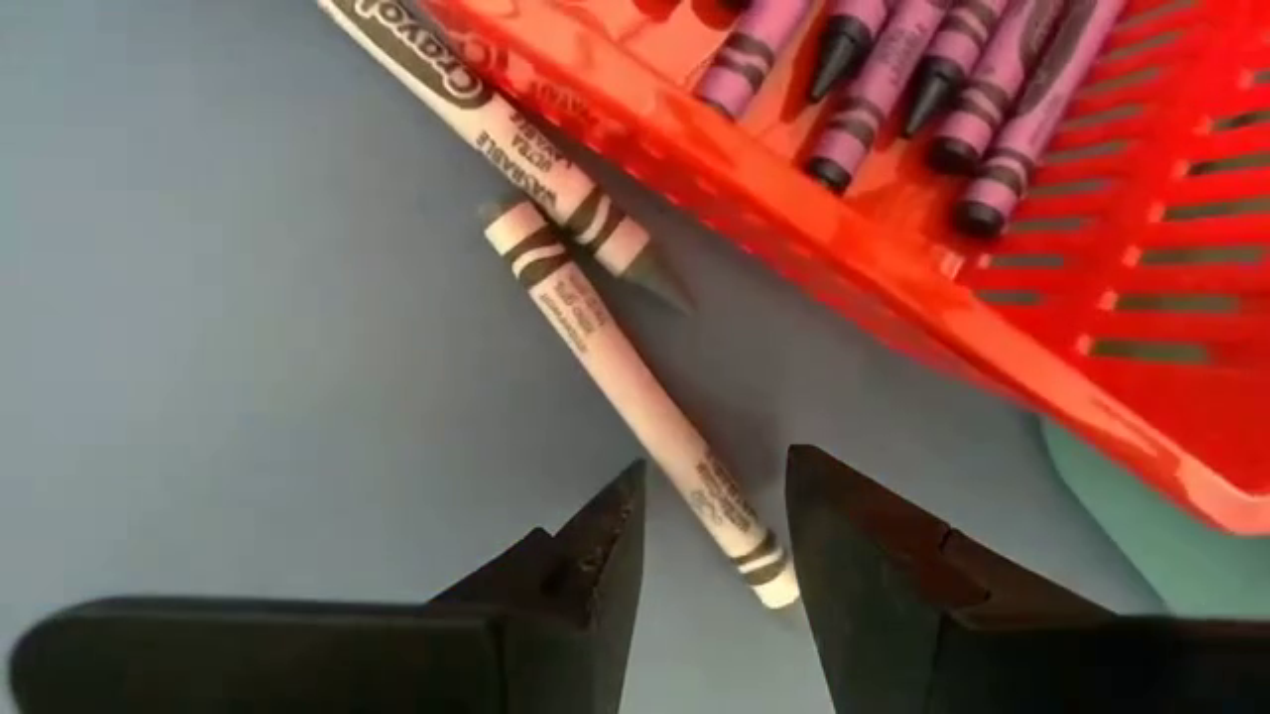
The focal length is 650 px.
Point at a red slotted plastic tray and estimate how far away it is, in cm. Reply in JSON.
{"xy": [1100, 316], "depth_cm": 8.7}
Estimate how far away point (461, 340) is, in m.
0.10
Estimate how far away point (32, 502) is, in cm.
9.0
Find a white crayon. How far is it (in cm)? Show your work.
Position in the image: (522, 237)
Edge pixels: (500, 205), (792, 601)
Size in the image = sqrt((792 - 500)**2 + (601 - 205)**2) = 492 px
Actual size ~ 8.1 cm
Depth = focal length * actual size / size in the image = 650 * 8.1 / 492 = 10.7 cm
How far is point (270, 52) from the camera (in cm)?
9.3
